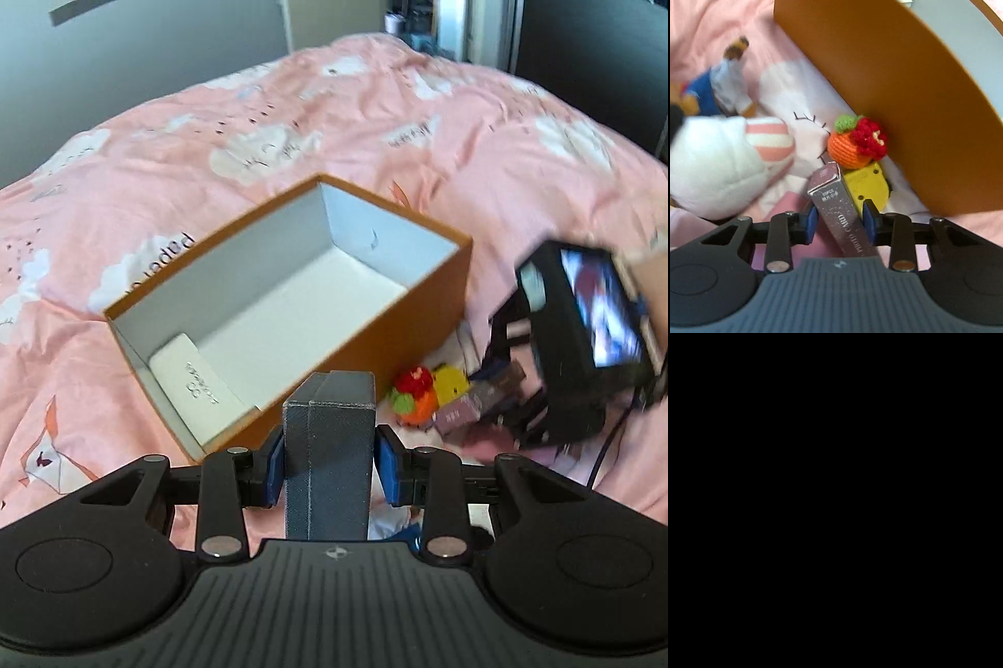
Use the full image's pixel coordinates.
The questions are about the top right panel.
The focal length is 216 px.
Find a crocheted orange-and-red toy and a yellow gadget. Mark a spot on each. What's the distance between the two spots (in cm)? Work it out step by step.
Crocheted orange-and-red toy: pixel (859, 144), depth ≈ 17.4 cm
Yellow gadget: pixel (868, 187), depth ≈ 19.7 cm
Gap across the image ≈ 4.0 cm
Depth gap = 19.7 − 17.4 = 2.3 cm
Total distance = √(gap across the image² + depth gap²) = √(4.0² + 2.3²) = 4.6 cm
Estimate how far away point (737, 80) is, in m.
0.159
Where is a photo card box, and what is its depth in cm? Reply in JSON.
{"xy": [837, 207], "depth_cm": 11.9}
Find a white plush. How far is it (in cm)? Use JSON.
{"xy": [714, 161], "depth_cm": 12.3}
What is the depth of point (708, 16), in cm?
18.3
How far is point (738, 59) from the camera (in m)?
0.165
